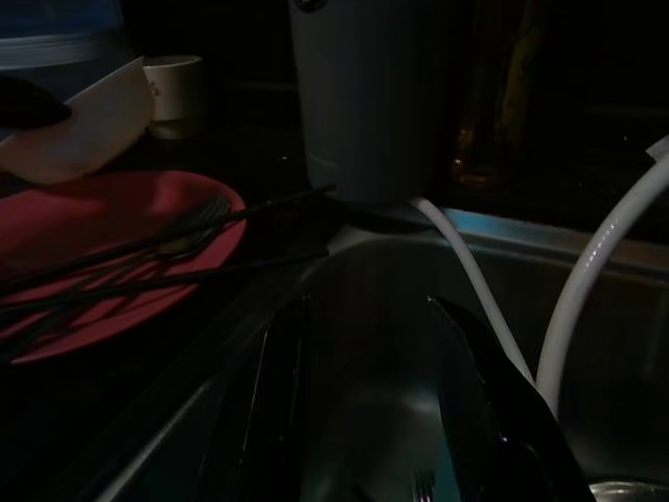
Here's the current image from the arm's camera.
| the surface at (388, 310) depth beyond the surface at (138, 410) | 16 cm |
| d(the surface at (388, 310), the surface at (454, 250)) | 8 cm |
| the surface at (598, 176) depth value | 35 cm |
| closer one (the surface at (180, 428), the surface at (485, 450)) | the surface at (485, 450) |
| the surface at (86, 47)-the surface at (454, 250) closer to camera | the surface at (454, 250) |
